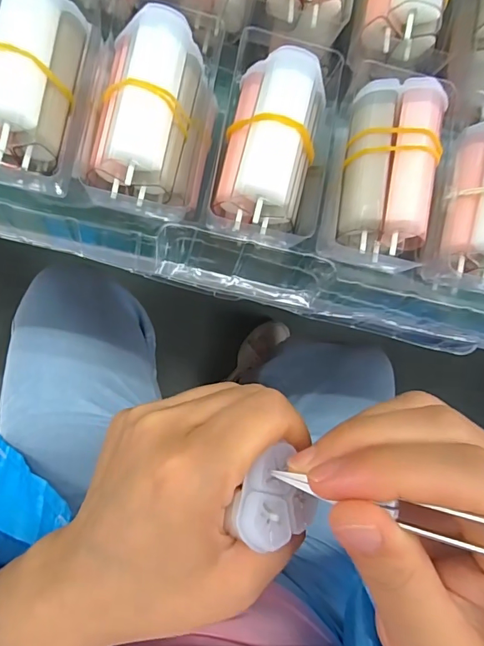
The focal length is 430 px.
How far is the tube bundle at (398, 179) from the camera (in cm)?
18.3
